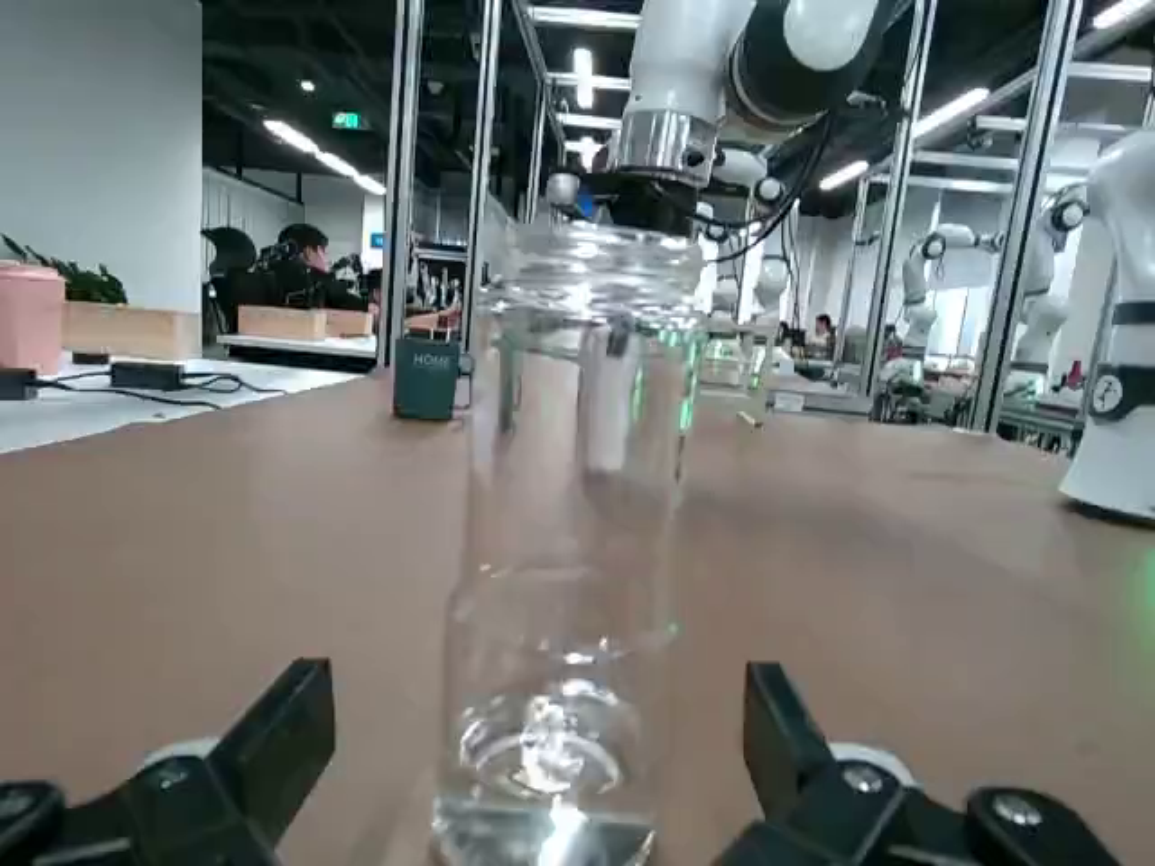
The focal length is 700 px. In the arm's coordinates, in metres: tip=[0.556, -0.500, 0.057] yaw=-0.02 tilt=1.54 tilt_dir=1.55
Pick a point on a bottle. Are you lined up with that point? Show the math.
Bottle: pixel (569, 576)
Where the gripper would land, going straight down: (531, 829)
Offset right in the image ≈ 0.004 m
Offset up in the image ≈ 0.016 m
Image right, in the arm's axes = (cos(yaw), sin(yaw)) = (cos(-0.02), sin(-0.02)) = (1.000, -0.020)
Image up, in the arm's axes = (-sin(yaw), cos(yaw)) = (0.020, 1.000)
Move = offset right × image right + offset up × image up = 0.004 × (1.000, -0.020) + 0.016 × (0.020, 1.000) = (0.004, 0.016) m
New position = tip + move = (0.556, -0.500) + (0.004, 0.016) = (0.560, -0.484) m
Distance to move = √(0.004² + 0.016²) = 0.016 m
Lined up (within 0.02 m)? 0.016 < 0.02, so yes
